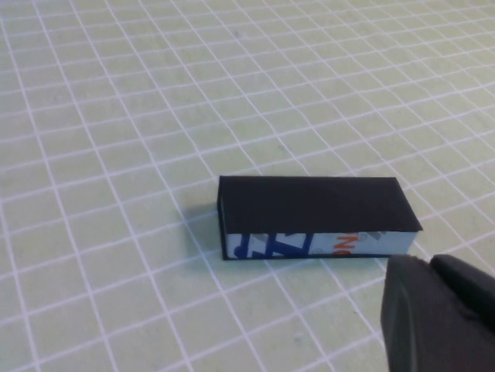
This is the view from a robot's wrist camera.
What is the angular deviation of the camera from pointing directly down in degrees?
43

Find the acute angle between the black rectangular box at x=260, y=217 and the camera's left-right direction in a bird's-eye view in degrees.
5

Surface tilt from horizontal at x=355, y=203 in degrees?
7

